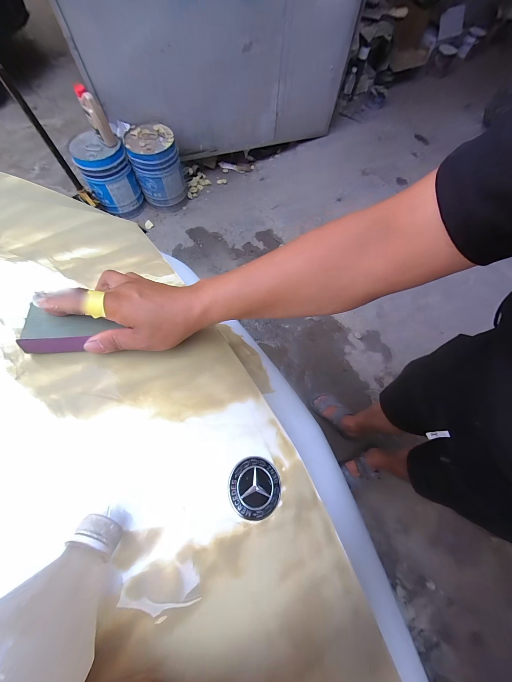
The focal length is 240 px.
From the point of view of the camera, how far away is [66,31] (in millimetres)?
1040

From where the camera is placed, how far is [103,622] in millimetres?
175

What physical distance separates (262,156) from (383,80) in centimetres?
120.3

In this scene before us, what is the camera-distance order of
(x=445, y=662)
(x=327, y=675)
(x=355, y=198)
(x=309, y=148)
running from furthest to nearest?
(x=309, y=148) → (x=355, y=198) → (x=445, y=662) → (x=327, y=675)

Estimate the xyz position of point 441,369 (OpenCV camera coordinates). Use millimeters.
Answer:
(379, 58, 497)

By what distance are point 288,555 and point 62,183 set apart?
2334 millimetres

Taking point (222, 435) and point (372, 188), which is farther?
point (372, 188)

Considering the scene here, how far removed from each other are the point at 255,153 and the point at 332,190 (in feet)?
1.944

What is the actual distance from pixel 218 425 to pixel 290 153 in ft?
6.495

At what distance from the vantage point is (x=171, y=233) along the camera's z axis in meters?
1.453

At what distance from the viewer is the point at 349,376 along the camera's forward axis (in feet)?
3.831

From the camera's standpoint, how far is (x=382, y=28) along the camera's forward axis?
160.6 cm

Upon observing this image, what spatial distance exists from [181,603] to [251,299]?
10.34 inches

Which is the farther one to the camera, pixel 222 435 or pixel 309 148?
pixel 309 148

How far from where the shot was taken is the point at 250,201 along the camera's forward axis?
158.2 cm

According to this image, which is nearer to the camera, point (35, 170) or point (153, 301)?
point (153, 301)

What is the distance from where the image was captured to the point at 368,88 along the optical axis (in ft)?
6.021

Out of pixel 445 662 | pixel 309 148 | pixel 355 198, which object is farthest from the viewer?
pixel 309 148

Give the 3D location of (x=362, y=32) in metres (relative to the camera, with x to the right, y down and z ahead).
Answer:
(0.667, -1.941, 1.534)

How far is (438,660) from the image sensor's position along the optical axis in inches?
30.57

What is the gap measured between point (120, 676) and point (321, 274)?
13.56 inches

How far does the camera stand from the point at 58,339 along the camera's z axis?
0.246 meters

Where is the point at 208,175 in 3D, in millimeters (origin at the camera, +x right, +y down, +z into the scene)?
(-321, -1129, 1660)
